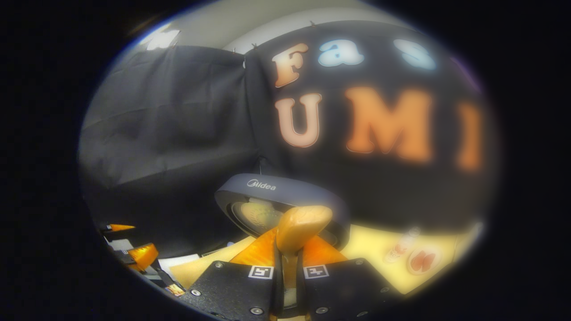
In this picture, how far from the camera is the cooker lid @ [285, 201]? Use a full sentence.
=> The distance from the camera to the cooker lid @ [285, 201] comes out to 0.117 meters.
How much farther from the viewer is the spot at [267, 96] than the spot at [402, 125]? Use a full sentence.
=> Behind the spot at [402, 125], at a greater camera distance, sits the spot at [267, 96], by 0.351 meters.
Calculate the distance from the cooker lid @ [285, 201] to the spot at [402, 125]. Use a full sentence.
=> The 3D distance between the cooker lid @ [285, 201] and the spot at [402, 125] comes to 0.520 meters.
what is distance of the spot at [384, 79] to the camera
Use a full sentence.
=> In camera coordinates, the spot at [384, 79] has a depth of 0.348 meters.
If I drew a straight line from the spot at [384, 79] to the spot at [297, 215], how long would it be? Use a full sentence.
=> The direct distance between the spot at [384, 79] and the spot at [297, 215] works out to 0.597 meters.
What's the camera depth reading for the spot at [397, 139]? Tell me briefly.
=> The depth at the spot at [397, 139] is 0.396 meters.
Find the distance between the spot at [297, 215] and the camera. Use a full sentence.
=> Along the camera's viewing axis, the spot at [297, 215] is 0.088 meters out.
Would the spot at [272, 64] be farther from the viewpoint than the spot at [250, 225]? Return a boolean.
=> true
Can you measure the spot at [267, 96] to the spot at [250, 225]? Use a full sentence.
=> From the spot at [267, 96] to the spot at [250, 225] it is 0.740 meters.
